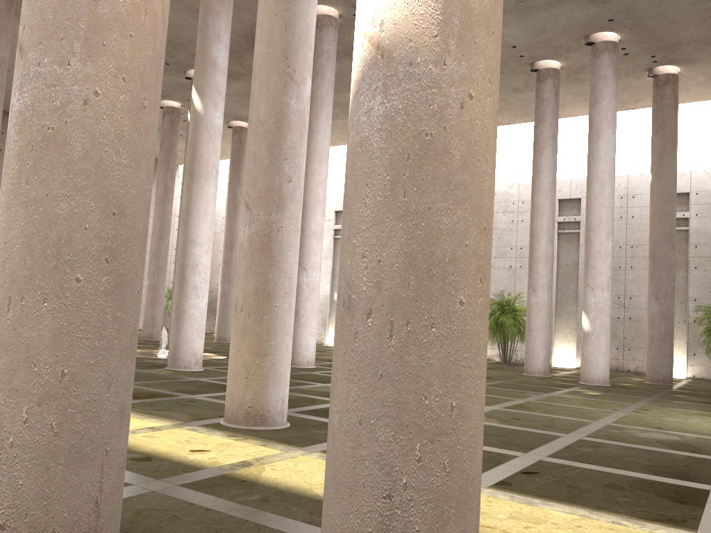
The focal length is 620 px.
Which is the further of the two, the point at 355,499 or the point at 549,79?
the point at 549,79

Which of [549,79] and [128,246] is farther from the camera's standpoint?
[549,79]

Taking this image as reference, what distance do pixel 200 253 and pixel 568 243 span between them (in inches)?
716

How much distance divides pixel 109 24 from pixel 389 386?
2.45 meters

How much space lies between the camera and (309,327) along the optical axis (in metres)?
17.3

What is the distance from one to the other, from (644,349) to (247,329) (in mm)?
21714

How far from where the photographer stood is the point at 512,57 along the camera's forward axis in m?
20.6

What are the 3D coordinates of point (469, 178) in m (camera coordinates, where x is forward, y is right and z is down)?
(2.97, 0.55, -0.43)

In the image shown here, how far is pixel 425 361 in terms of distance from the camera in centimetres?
284

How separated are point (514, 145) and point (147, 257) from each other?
2237 centimetres

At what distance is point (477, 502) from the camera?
298 cm

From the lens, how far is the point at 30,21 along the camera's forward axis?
11.0 feet

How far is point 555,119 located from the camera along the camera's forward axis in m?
20.6

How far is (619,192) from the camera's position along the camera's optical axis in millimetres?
26018

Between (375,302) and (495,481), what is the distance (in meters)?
3.55

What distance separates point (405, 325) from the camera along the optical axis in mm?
2853

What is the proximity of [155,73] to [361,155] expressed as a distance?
4.74 feet

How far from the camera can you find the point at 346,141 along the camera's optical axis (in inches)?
1246

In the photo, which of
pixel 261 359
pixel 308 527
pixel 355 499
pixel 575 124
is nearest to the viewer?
pixel 355 499

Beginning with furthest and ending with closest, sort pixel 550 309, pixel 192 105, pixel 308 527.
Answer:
1. pixel 550 309
2. pixel 192 105
3. pixel 308 527

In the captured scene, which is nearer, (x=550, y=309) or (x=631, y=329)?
(x=550, y=309)

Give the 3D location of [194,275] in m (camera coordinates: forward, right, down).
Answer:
(14.38, -3.75, 0.20)

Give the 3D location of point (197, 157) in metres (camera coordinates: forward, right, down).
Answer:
(14.61, -3.75, -2.58)
